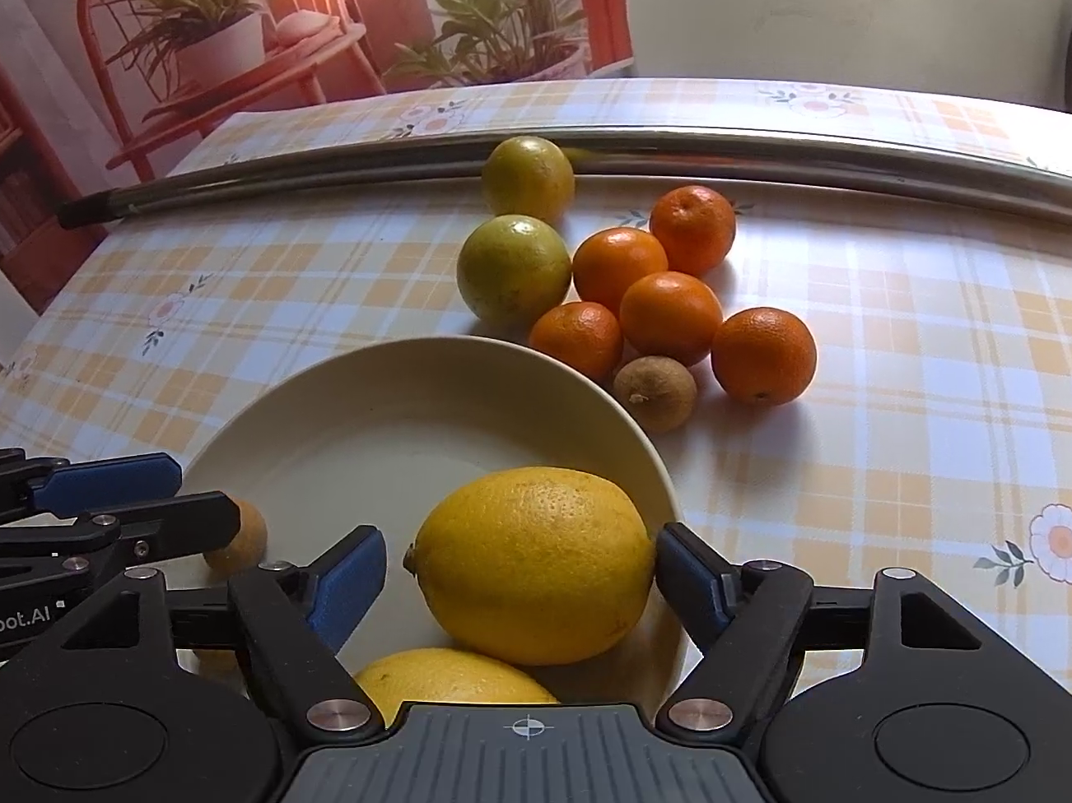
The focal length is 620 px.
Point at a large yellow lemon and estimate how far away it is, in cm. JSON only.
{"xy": [534, 565], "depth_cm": 12.4}
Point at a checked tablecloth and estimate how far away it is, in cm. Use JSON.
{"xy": [960, 392], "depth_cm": 19.6}
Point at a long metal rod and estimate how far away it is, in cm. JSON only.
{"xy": [795, 158], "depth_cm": 27.5}
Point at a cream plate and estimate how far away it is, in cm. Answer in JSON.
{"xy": [417, 425], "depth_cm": 23.9}
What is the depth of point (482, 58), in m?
0.970
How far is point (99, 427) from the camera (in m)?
0.300
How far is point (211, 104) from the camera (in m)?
0.801
